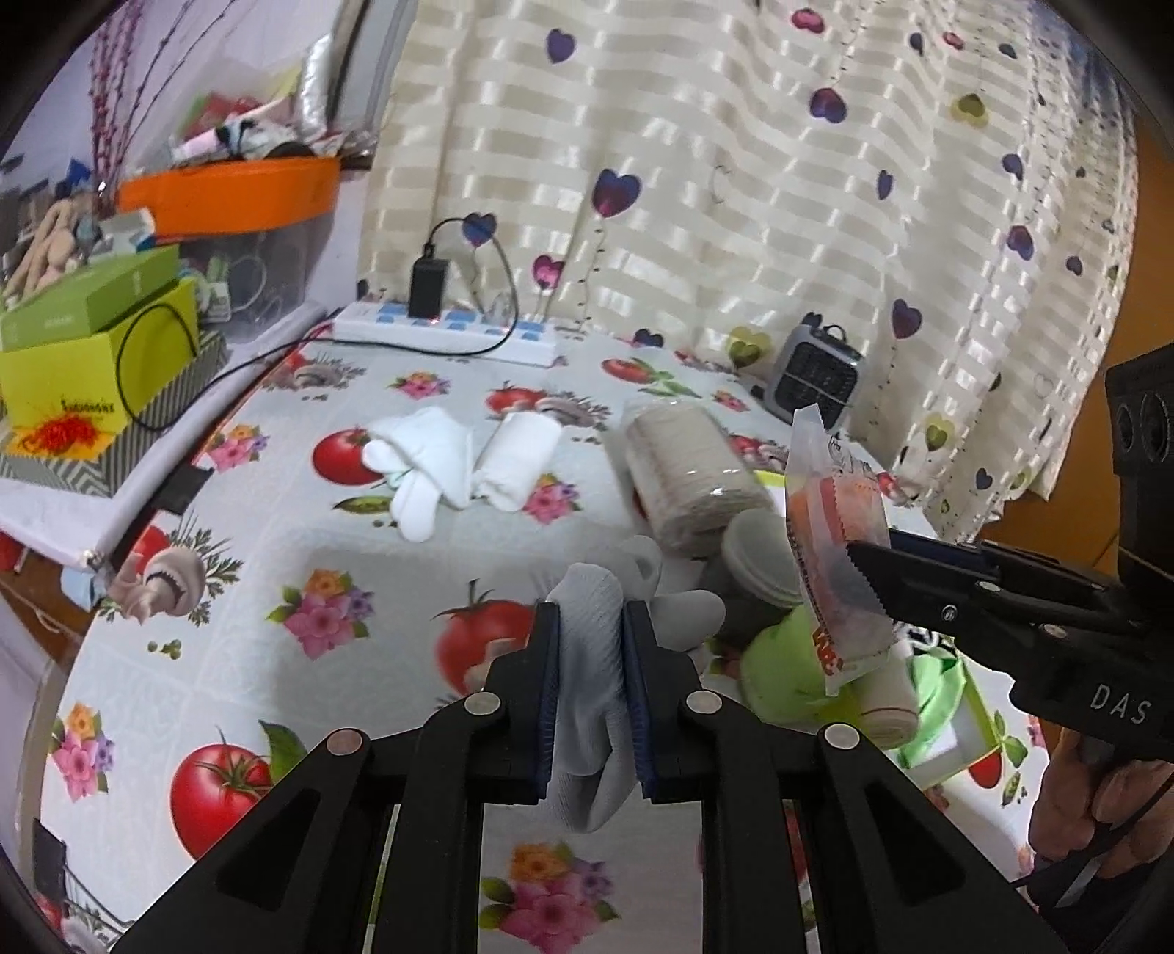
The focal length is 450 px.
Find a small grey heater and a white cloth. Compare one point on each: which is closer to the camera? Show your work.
Small grey heater: pixel (817, 369), depth ≈ 51.0 cm
White cloth: pixel (519, 448), depth ≈ 32.0 cm
Comparison: 32.0 < 51.0
Closer: white cloth
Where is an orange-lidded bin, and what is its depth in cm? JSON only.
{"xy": [258, 194], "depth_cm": 27.8}
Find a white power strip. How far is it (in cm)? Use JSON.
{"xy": [458, 329], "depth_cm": 45.1}
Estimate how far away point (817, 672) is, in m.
0.182
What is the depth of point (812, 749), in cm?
6.6
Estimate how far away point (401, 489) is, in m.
0.265
